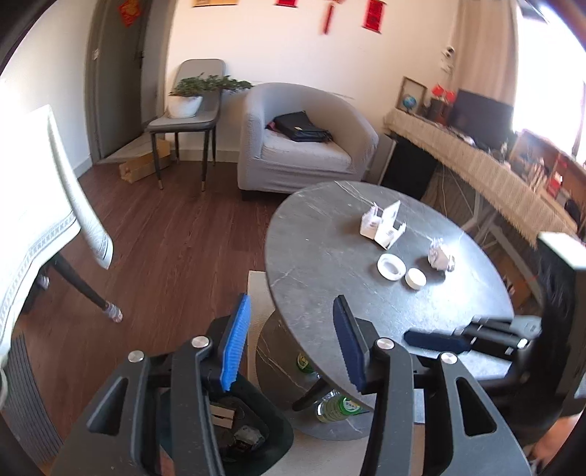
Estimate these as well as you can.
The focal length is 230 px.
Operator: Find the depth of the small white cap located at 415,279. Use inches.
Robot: 10.7 in
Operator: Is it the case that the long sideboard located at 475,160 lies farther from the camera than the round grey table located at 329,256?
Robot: yes
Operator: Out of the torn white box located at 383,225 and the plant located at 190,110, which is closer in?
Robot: the torn white box
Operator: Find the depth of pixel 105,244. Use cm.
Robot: 42.5 cm
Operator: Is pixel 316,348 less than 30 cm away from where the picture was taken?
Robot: yes
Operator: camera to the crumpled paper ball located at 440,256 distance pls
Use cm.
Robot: 29.3 cm
